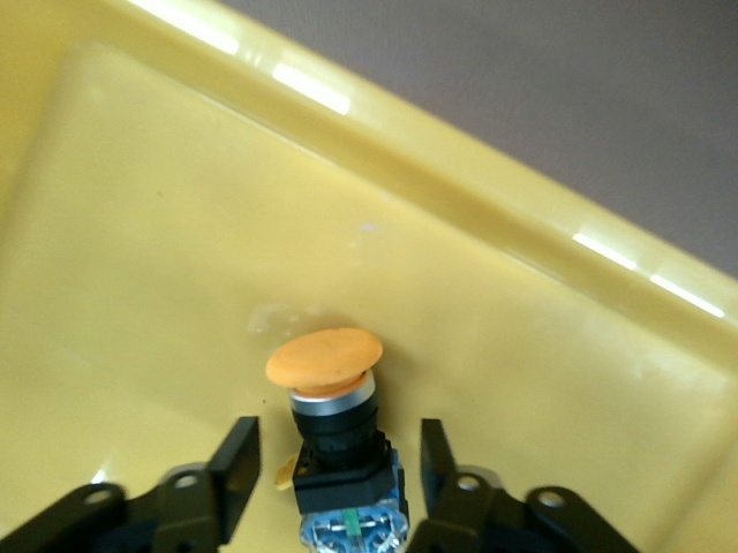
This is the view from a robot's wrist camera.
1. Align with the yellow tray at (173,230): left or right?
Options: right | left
left
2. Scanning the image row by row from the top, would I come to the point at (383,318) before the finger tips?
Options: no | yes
yes
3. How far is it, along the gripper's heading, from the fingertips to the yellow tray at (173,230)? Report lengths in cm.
1.1 cm
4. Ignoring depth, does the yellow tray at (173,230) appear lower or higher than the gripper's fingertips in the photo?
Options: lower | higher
higher
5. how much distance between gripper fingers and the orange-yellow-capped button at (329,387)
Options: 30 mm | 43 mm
30 mm
